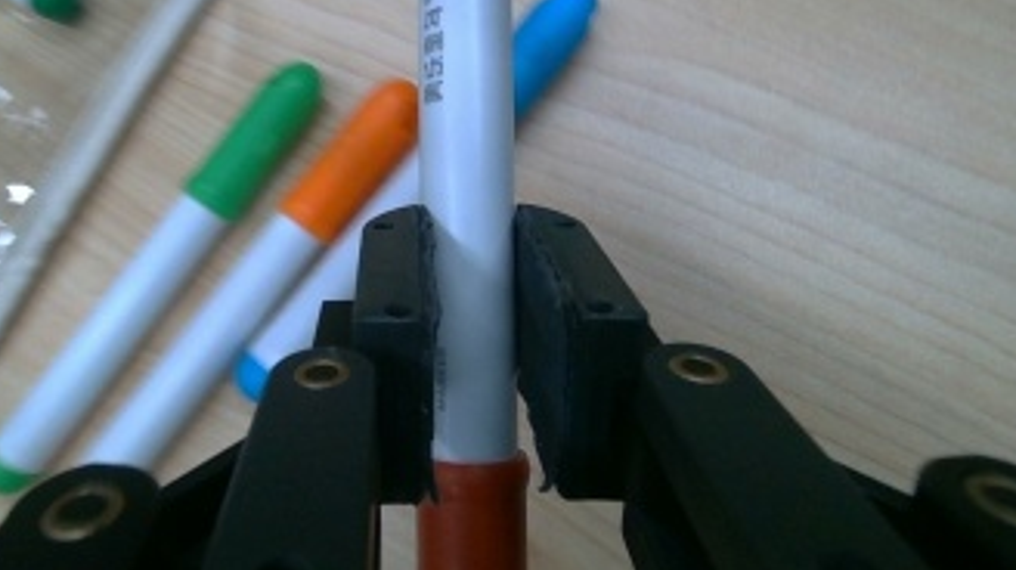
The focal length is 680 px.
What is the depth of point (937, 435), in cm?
15.1
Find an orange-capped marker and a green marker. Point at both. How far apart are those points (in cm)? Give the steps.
Orange-capped marker: at (373, 144), depth ≈ 17.7 cm
Green marker: at (227, 181), depth ≈ 17.6 cm
Difference across the image ≈ 3.9 cm
Depth difference = 17.7 - 17.6 = 0.1 cm
Distance = sqrt(difference across the image^2 + depth difference^2) = sqrt(3.9^2 + 0.1^2) = 3.9 cm
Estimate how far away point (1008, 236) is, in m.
0.158
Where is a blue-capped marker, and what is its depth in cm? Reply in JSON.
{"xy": [546, 38], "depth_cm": 17.4}
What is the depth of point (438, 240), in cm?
10.2
